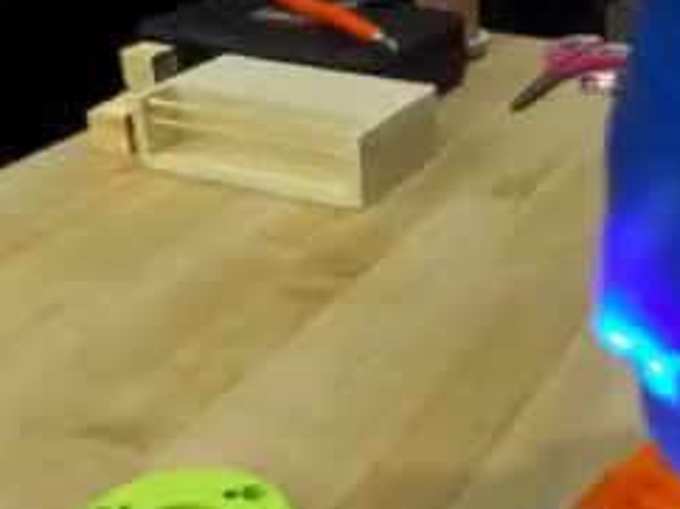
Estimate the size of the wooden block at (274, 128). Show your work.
Actual size: about 21.1 cm
Endpoints: (141, 108), (432, 152)
Size in pixels = sqrt((432 - 141)^2 + (152 - 108)^2) = 294 px
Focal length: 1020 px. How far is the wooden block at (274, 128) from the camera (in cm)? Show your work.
Depth = focal length * actual size / size in pixels = 1020 * 21.1 / 294 = 73.2 cm
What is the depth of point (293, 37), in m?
0.814
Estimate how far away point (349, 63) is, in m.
0.777
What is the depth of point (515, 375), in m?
0.515
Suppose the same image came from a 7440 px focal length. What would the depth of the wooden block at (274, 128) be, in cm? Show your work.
Depth = focal length * actual size / size in pixels = 7440 * 21.1 / 294 = 534.0 cm
